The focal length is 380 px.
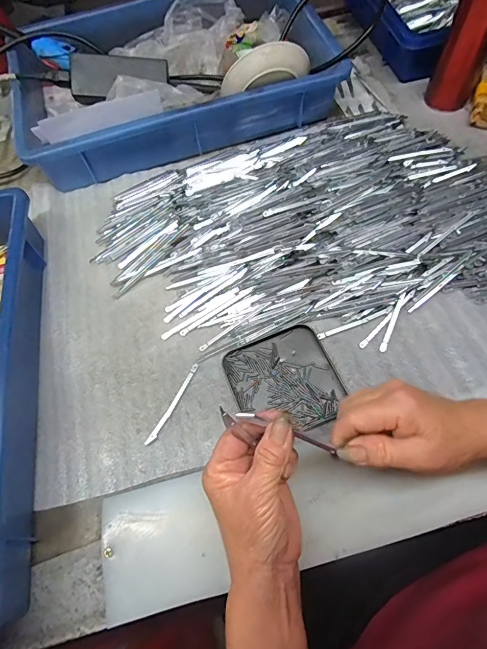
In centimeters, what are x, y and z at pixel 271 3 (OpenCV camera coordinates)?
(4.3, -48.5, 58.0)

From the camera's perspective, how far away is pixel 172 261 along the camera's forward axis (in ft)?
1.483

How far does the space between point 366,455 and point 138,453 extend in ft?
0.684

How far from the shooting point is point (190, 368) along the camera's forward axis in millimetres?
397

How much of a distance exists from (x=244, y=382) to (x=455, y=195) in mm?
318

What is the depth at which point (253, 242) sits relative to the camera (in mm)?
419

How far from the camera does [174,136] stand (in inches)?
19.59

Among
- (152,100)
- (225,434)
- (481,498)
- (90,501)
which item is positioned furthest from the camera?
(152,100)

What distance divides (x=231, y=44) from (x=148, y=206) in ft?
1.140

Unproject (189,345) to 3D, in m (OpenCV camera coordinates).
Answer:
(-0.058, 0.023, 0.409)

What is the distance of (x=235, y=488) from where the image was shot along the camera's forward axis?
0.255 meters

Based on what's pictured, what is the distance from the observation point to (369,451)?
269 mm

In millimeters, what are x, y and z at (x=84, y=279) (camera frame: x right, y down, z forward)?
(-189, -53, 455)

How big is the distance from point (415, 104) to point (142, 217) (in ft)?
1.404

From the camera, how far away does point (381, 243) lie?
1.373 feet

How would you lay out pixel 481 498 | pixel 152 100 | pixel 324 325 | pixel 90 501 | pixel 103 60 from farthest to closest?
pixel 103 60 > pixel 152 100 > pixel 324 325 > pixel 90 501 > pixel 481 498

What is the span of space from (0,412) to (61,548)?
0.130m

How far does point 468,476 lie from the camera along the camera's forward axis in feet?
1.027

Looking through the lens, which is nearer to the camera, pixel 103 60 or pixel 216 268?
pixel 216 268

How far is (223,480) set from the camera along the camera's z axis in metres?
0.264

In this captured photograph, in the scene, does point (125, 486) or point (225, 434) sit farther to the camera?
point (125, 486)

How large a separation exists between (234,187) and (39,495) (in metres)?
0.376
